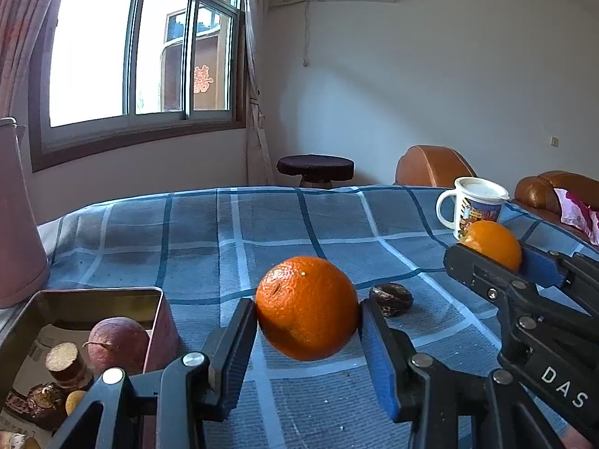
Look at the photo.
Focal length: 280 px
Looking at the picture, what's the actual width of the orange at pixel (306, 298) (cm)? Just the number.
4.2
Estimate how far from the lens the orange at pixel (306, 298) is. Report lengths in cm. Just the number.
10.7
Is the white mug or is the metal tray the farther one from the camera?
white mug
